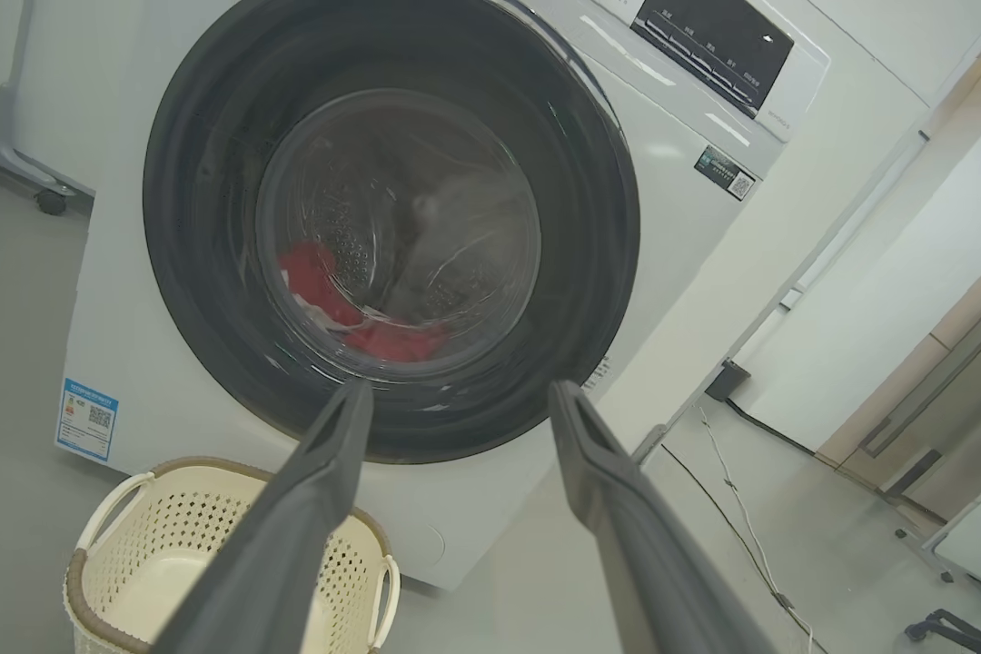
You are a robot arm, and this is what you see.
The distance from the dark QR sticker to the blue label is 71.7 cm.
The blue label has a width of 6.4 cm.
